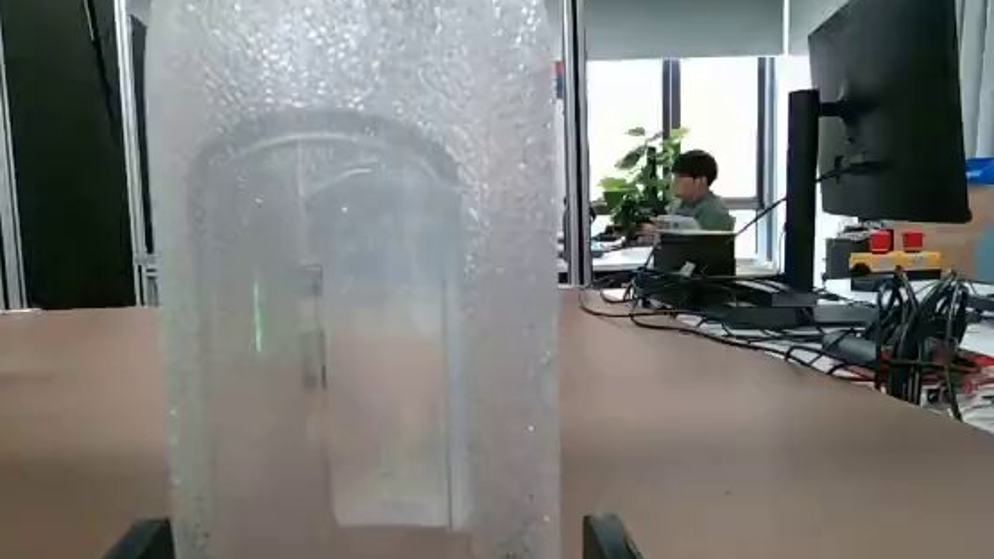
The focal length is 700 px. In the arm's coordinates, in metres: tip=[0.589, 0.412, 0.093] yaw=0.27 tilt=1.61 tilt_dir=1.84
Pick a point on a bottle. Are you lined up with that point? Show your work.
Bottle: at (351, 60)
Where the gripper would land, going straight down: below the picture
Gap right in the picture: about -0.002 m
Gap up in the picture: about -0.022 m, ignoring height (the point only appears above the landing spot because of the viewpoint)
Picture right, in the arm's axes = (cos(yaw), sin(yaw)) = (cos(0.27), sin(0.27)) = (0.964, 0.267)
Picture up, in the arm's axes = (-sin(yaw), cos(yaw)) = (-0.267, 0.964)
Move = gap right * picture right + gap up * picture up = -0.002 * (0.964, 0.267) + (-0.022) * (-0.267, 0.964) = (0.004, -0.022) m
New position = tip + move = (0.589, 0.412) + (0.004, -0.022) = (0.593, 0.390) m
Length of the move = sqrt(0.004^2 + (-0.022)^2) = 0.022 m
Lined up (within 0.02 m)? 0.022 >= 0.02, so no
